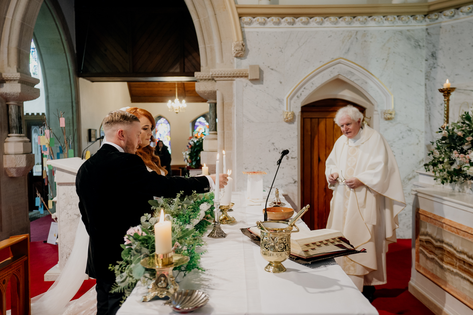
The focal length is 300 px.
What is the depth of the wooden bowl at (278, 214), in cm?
215.2
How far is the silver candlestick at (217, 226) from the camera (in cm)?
190.1
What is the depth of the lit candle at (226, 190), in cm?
197.1
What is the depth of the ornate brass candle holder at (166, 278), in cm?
118.0
